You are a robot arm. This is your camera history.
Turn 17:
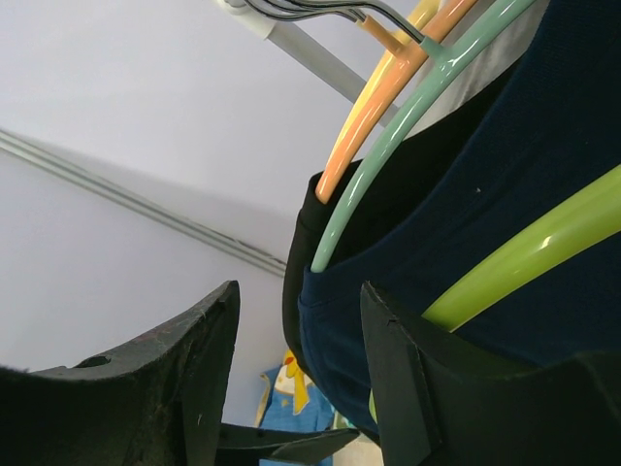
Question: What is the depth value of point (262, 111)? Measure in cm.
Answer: 57.5cm

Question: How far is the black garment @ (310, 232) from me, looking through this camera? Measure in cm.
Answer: 19.9cm

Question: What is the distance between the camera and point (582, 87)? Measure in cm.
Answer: 12.2cm

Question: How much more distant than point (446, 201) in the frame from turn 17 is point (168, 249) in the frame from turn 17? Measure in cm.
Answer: 79.8cm

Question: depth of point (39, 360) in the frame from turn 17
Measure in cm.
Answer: 75.8cm

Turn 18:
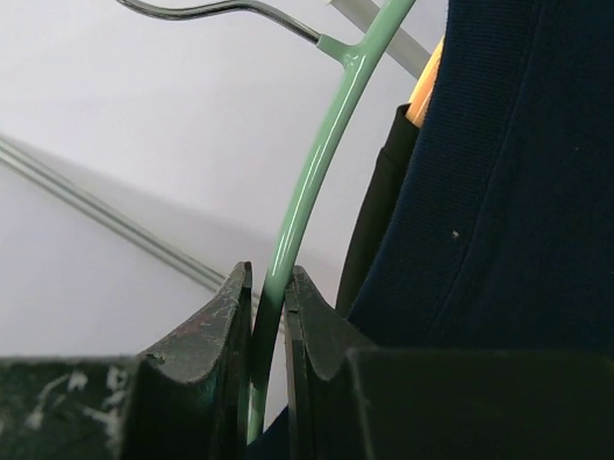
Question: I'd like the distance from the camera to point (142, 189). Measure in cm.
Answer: 85.4cm

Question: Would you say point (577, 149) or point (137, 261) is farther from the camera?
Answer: point (137, 261)

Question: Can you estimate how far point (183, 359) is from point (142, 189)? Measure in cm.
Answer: 83.6cm

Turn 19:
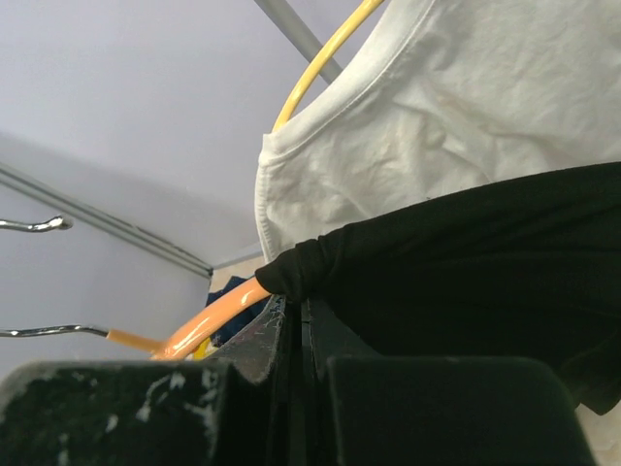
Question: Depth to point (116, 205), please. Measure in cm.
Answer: 88.4cm

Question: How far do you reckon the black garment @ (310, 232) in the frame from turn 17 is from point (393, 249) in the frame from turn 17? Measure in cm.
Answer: 4.6cm

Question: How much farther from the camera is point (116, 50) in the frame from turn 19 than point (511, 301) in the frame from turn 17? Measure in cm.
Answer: 34.8cm

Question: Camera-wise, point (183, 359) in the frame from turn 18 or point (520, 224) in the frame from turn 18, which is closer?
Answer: point (183, 359) in the frame from turn 18

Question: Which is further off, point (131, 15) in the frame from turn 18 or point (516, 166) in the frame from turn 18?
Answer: point (131, 15) in the frame from turn 18

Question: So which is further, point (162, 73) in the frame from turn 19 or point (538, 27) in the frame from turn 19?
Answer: point (162, 73) in the frame from turn 19

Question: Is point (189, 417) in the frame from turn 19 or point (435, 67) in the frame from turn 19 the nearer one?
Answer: point (189, 417) in the frame from turn 19

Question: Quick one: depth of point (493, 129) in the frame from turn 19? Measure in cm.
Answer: 29.0cm

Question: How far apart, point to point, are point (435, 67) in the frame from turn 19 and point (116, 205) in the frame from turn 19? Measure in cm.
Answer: 82.8cm

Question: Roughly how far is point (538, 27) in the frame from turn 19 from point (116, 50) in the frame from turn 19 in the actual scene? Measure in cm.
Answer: 53.0cm

